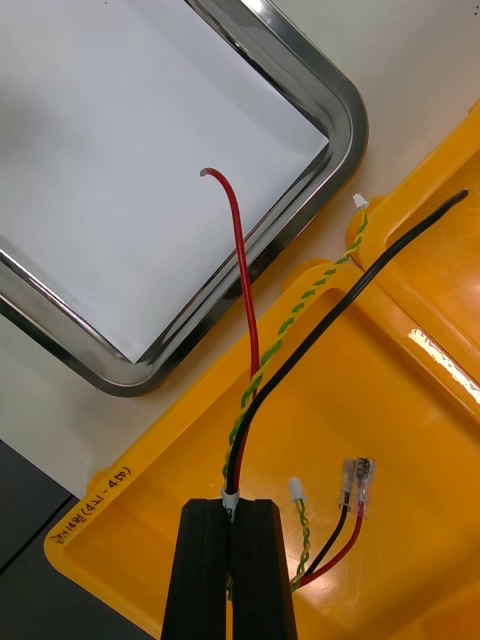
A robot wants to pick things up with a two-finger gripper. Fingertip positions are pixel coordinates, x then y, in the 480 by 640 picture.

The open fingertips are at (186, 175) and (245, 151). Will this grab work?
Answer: No

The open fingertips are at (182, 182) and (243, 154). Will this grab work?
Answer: No

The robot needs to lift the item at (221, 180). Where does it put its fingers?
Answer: [[206, 231], [265, 207]]

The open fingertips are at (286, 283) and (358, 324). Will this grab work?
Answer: Yes

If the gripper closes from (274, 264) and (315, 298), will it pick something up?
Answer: No

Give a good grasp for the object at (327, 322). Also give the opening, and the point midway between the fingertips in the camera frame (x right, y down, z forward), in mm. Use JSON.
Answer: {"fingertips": [[299, 289], [339, 322]], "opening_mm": 28, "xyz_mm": [47, -7, 211]}

